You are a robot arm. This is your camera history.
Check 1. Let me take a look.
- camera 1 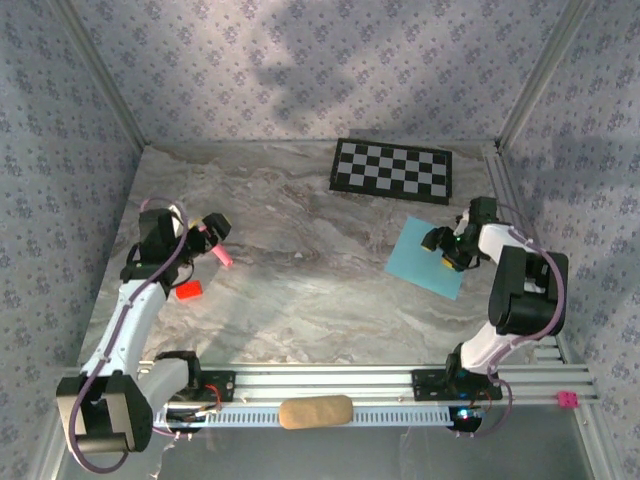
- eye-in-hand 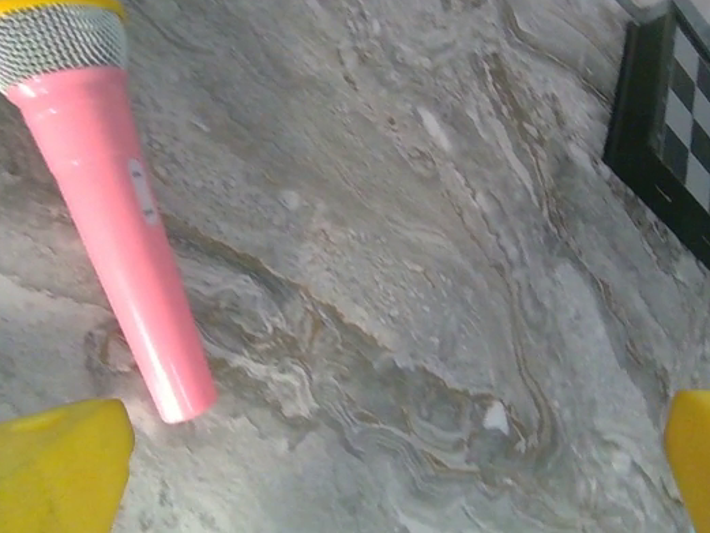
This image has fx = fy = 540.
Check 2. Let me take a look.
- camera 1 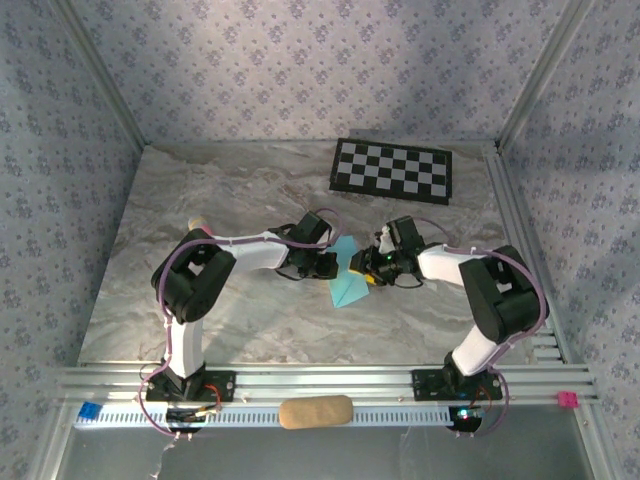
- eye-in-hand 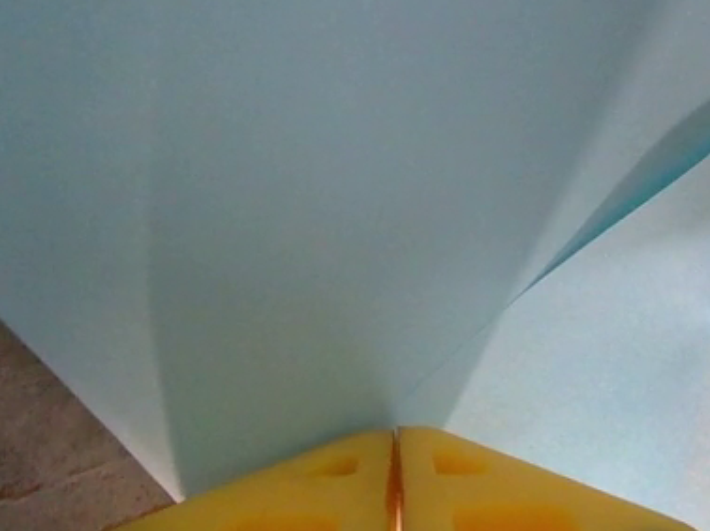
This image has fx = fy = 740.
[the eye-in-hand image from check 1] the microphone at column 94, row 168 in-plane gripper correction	4.1 in to the left; 0.4 in up
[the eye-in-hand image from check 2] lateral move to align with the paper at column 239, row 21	0.6 in to the left
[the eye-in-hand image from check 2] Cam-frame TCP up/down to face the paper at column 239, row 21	up
